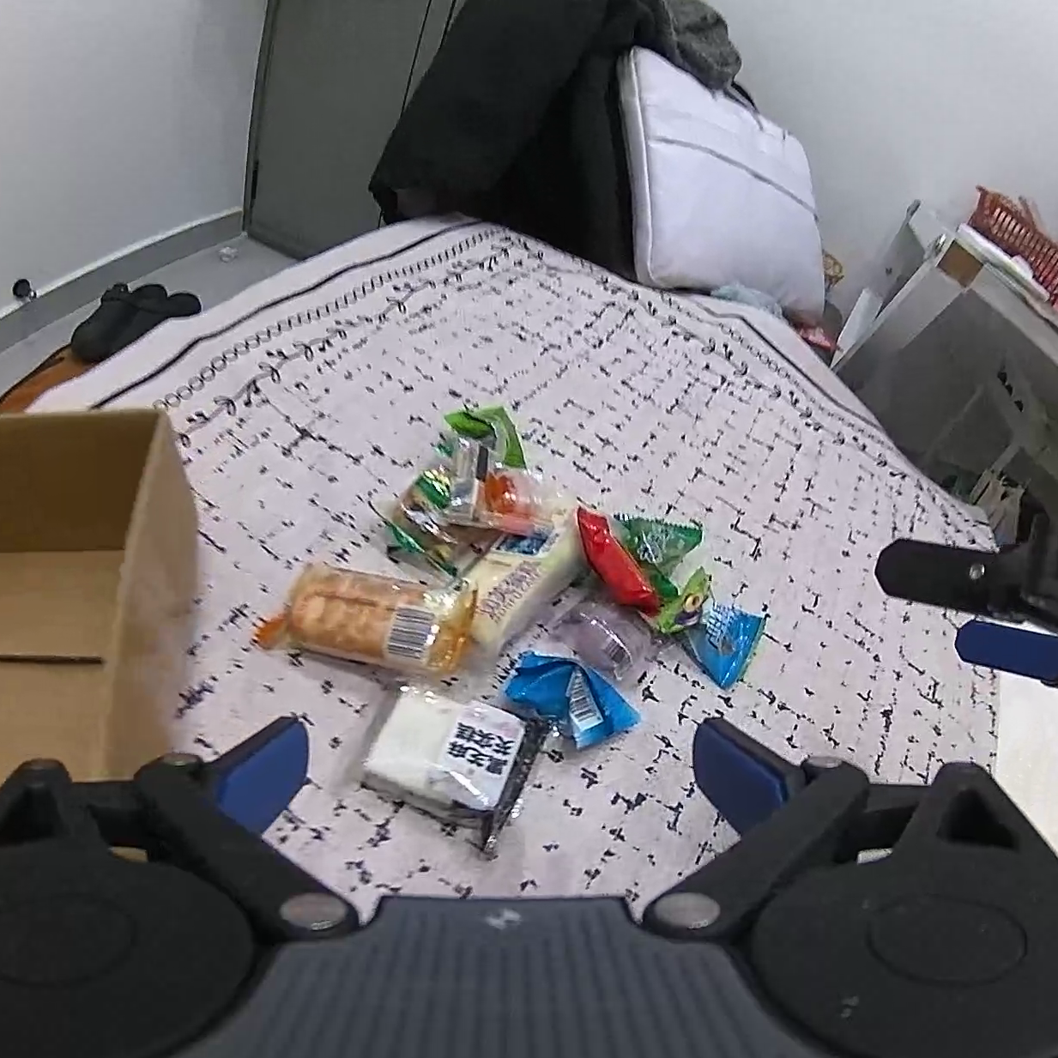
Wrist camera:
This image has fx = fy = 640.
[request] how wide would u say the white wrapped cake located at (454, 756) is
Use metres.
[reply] I'd estimate 0.059 metres.
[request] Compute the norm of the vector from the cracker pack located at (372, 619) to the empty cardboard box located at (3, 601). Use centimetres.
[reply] Around 20.8 centimetres, point to point.
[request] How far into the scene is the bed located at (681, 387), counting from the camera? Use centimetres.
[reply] Its depth is about 51.7 centimetres.
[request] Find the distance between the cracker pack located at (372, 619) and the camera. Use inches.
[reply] The camera is 11.1 inches from the cracker pack located at (372, 619).
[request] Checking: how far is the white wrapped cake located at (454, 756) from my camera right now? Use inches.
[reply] Roughly 10.1 inches.
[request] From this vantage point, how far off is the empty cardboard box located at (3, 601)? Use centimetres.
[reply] 26.5 centimetres or so.
